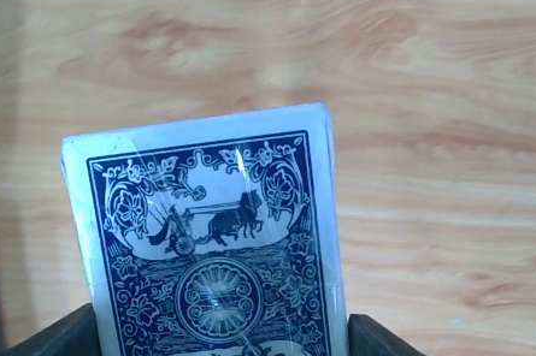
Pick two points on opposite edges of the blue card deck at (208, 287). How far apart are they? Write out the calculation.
True span ≈ 6.4 cm
Edges: (93, 303), (340, 269)
Span in the image = √((340 - 93)² + (303 - 269)²) = 249 px
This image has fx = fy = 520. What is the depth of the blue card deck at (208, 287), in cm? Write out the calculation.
Distance from the camera = focal length × true span / span in the image = 520 × 6.4 / 249 = 13.4 cm
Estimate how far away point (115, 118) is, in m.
0.283
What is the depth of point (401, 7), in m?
0.271
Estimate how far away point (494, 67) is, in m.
0.273
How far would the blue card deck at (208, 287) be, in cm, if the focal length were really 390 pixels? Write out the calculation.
Distance from the camera = focal length × true span / span in the image = 390 × 6.4 / 249 = 10.0 cm
